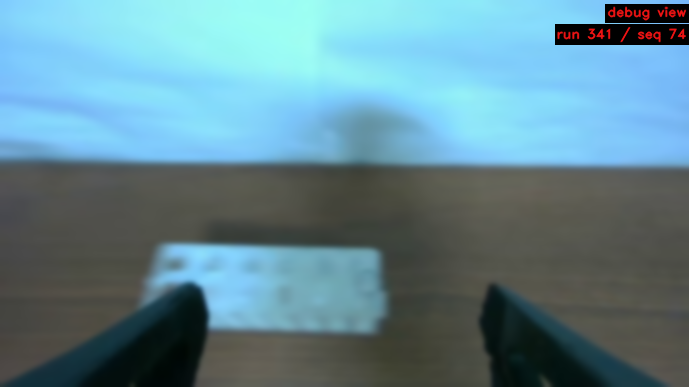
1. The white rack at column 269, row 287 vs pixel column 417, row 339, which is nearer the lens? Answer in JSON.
{"value": "white rack at column 269, row 287"}
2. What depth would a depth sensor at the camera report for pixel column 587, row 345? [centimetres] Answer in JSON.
{"value_cm": 6.5}
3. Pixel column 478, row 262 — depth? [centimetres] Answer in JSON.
{"value_cm": 37.1}
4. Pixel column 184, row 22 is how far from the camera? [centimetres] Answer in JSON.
{"value_cm": 27.9}
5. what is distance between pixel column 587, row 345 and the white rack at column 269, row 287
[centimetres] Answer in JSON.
{"value_cm": 23.4}
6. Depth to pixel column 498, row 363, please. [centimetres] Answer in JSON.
{"value_cm": 8.6}
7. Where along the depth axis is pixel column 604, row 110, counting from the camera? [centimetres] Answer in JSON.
{"value_cm": 35.2}
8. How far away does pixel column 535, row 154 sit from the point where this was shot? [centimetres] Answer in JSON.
{"value_cm": 41.6}
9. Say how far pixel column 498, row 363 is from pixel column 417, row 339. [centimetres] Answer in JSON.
{"value_cm": 26.7}
